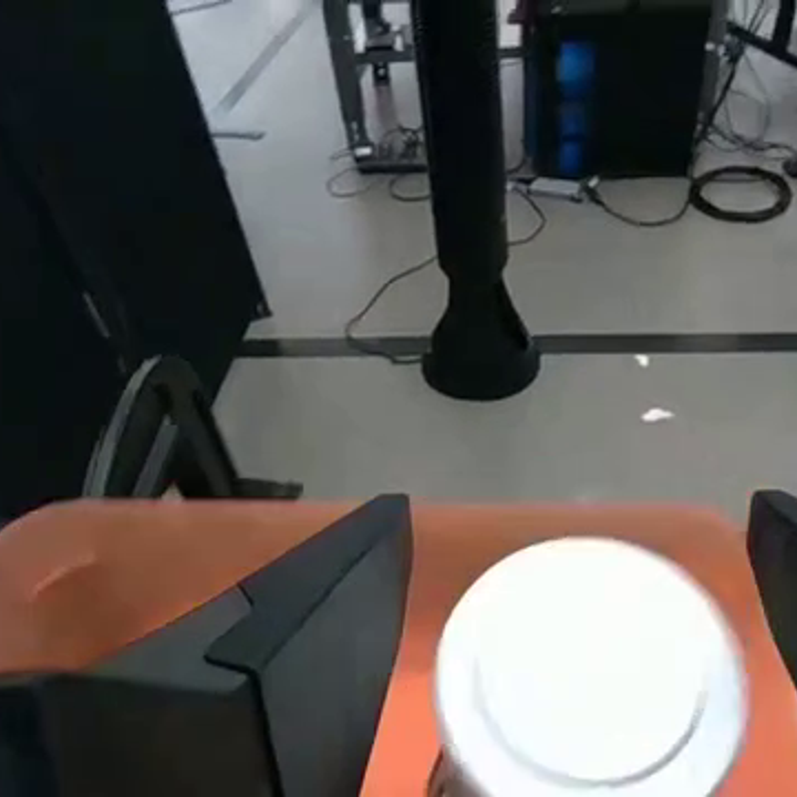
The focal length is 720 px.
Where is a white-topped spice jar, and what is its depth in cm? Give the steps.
Position in the image: (590, 663)
Endpoints: (437, 667), (742, 667)
Size in the image = 742 − 437 = 305 px
Real size ≈ 4.4 cm
Depth = focal length × real size ÷ size in the image = 720 × 4.4 ÷ 305 = 10.4 cm
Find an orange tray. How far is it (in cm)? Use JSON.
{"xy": [80, 587], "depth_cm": 18.4}
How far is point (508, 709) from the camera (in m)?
0.100
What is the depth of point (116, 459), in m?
0.219
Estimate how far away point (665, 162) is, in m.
2.139
